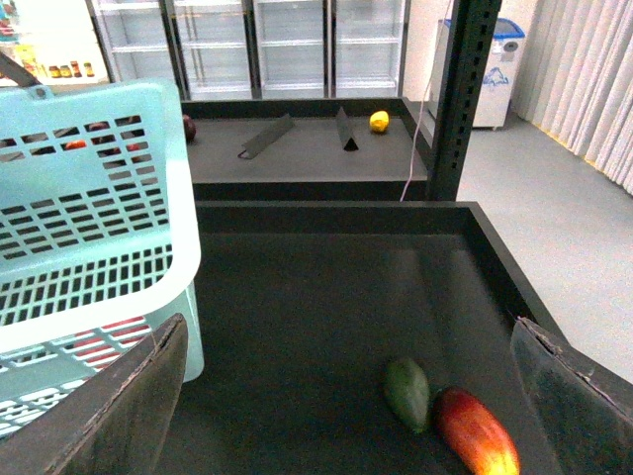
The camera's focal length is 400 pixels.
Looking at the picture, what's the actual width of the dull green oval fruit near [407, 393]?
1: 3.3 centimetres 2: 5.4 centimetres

2

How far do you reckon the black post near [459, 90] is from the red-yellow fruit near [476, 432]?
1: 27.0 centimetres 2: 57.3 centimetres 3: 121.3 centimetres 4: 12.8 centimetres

2

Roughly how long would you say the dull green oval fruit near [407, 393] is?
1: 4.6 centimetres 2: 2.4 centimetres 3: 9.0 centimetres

3

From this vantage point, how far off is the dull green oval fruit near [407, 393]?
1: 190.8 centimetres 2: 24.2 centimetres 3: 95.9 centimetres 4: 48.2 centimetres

4

